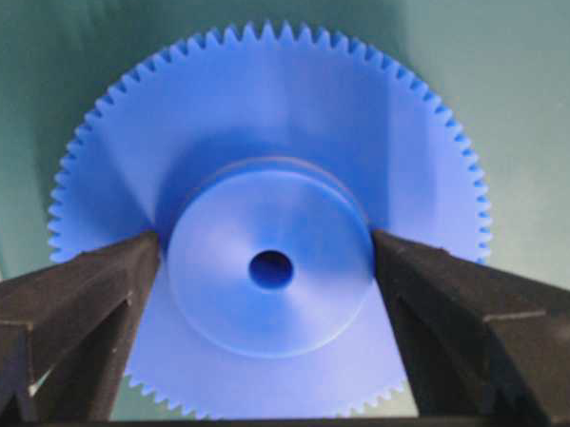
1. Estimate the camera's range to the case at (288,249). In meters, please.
No case in view, so I can't say.
2. Point to the large gear.
(274,180)
3. Are the camera and pixel (175,209) more than 0.3 m apart? Answer yes or no.
No.
4. So is pixel (222,407) further from the camera than 0.15 m, would you say? Answer yes or no.
Yes.
